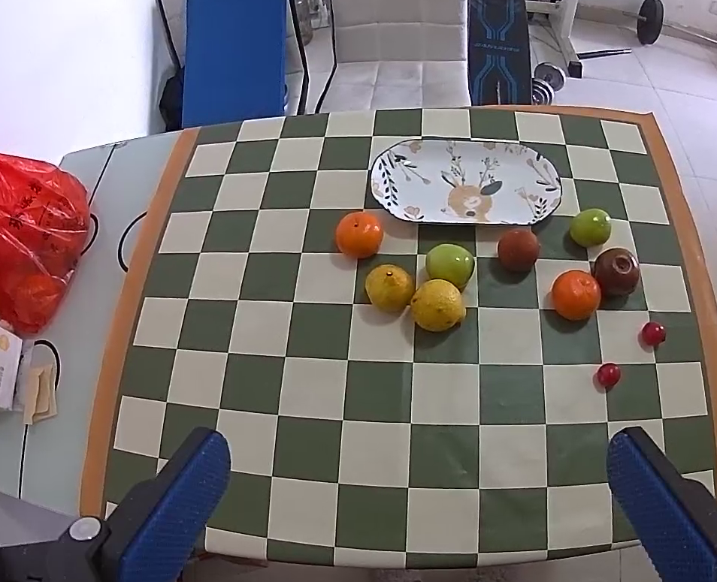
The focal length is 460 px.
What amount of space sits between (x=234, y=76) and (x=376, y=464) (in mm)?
1049

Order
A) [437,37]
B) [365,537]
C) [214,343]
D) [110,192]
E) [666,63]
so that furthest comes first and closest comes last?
[666,63]
[437,37]
[110,192]
[214,343]
[365,537]

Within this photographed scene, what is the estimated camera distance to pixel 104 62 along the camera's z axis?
92.1cm

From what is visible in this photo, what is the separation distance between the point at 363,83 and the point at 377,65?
0.10 meters

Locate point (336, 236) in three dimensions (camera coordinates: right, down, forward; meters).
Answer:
(-0.029, -0.071, 0.593)

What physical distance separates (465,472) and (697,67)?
258.3cm

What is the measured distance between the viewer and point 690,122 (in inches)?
62.64

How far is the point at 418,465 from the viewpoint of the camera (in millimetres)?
485

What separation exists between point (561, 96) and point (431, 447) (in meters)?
1.76

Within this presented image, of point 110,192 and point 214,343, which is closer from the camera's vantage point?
point 214,343

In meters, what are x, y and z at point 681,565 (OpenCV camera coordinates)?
(0.063, 0.056, 0.063)

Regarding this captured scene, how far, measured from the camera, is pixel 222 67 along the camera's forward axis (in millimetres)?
1106

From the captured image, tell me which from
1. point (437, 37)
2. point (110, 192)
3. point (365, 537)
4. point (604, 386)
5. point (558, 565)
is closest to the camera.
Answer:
point (365, 537)

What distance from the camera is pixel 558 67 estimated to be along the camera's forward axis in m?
1.64

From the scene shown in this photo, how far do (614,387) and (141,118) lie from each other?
1.27 meters

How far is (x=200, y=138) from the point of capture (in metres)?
0.77

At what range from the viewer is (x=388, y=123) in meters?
0.73

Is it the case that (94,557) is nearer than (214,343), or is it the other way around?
(94,557)

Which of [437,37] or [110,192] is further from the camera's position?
[437,37]

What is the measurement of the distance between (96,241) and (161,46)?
80.2 cm

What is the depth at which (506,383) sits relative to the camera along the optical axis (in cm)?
51.3

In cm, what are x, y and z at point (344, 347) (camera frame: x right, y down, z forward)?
(-1.7, 6.9, 56.0)

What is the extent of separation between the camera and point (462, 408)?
50.7 centimetres
